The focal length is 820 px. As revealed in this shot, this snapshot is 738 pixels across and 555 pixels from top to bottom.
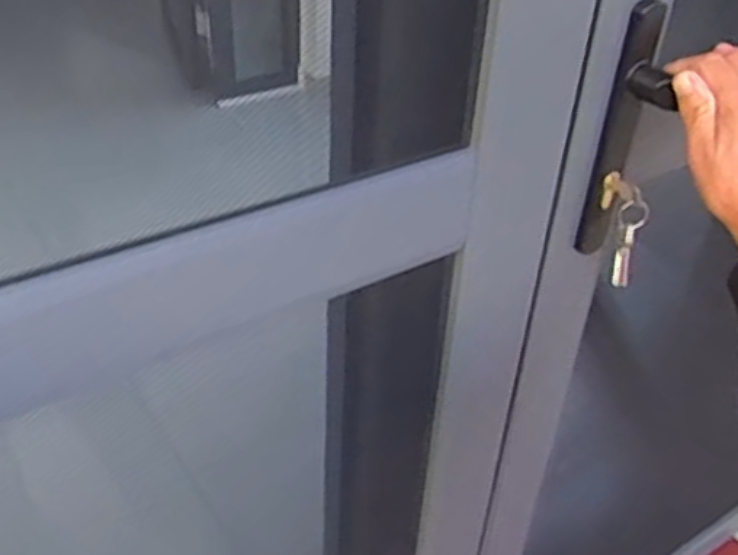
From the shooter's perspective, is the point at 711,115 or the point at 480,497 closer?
the point at 711,115

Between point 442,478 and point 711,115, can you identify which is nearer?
point 711,115

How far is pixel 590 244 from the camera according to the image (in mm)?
672

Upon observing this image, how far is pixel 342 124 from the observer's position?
668 millimetres

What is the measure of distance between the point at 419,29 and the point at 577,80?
12.8 cm

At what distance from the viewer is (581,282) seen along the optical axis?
2.309ft

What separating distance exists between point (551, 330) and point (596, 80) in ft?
0.829

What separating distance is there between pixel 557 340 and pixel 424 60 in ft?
1.028

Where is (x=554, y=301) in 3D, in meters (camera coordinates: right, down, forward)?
(0.167, 0.022, 0.733)

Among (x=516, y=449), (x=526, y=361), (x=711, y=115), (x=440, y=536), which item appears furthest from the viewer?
(x=440, y=536)

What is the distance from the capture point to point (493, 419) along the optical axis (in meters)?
0.863

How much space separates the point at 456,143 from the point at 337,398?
0.376 metres

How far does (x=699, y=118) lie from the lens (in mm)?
549

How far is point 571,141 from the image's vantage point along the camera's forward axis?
633 mm

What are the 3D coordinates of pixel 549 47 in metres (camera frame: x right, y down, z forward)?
(0.136, -0.173, 0.620)

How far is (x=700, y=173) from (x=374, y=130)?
24.2 cm

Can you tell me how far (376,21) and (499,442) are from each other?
0.481 meters

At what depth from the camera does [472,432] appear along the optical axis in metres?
0.878

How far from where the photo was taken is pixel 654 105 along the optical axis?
22.83 inches

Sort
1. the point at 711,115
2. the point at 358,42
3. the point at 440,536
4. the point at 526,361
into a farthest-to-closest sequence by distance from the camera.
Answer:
the point at 440,536
the point at 526,361
the point at 358,42
the point at 711,115

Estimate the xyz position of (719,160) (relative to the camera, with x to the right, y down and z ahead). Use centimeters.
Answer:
(23.0, -7.7, 53.5)

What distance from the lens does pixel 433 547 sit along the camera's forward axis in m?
0.996

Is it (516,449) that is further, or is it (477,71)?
(516,449)
